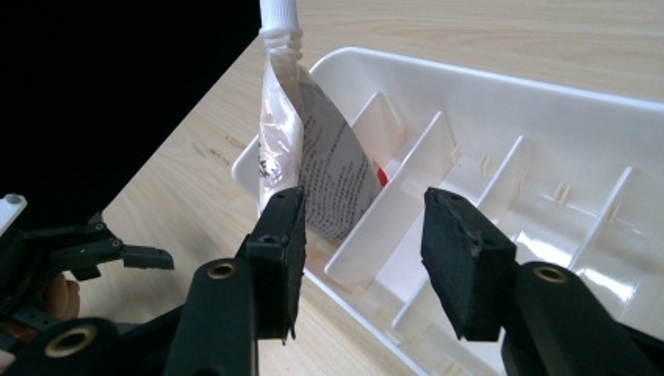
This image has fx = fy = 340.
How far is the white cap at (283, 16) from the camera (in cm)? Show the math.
True span ≈ 1.5 cm
Opposite edges: (262, 16), (296, 16)
Apparent span = 296 - 262 = 34 px
Depth = focal length × true span / apparent span = 340 × 1.5 / 34 = 15.0 cm
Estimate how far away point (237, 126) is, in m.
0.421
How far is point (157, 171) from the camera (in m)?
0.455
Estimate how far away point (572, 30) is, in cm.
27.0
